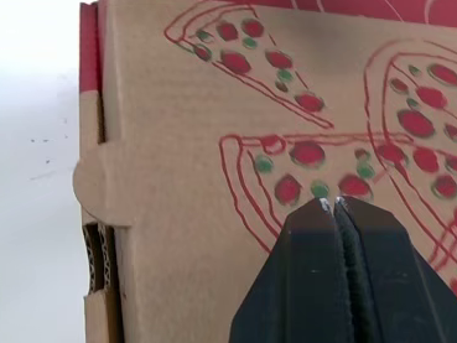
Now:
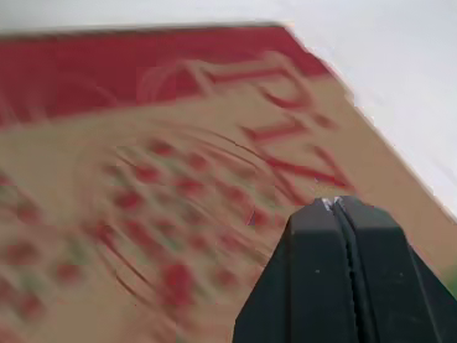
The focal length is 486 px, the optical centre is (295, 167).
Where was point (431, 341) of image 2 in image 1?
on the gripper
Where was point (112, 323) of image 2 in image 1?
hidden
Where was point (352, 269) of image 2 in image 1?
on the gripper
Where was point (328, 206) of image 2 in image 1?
on the gripper
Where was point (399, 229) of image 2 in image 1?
on the gripper
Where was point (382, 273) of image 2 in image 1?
on the gripper
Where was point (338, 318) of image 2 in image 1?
on the gripper
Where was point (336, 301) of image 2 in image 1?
on the gripper
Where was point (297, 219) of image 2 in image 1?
on the gripper
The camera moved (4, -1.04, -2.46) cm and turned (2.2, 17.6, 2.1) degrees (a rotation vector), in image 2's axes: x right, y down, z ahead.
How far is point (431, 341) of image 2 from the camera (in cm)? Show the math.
Match in image 1: it moves with the camera, so can't triangulate
Depth by eye: about 6.0 cm
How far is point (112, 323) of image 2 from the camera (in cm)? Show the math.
Match in image 1: hidden, so can't triangulate
Depth by eye: about 13.2 cm
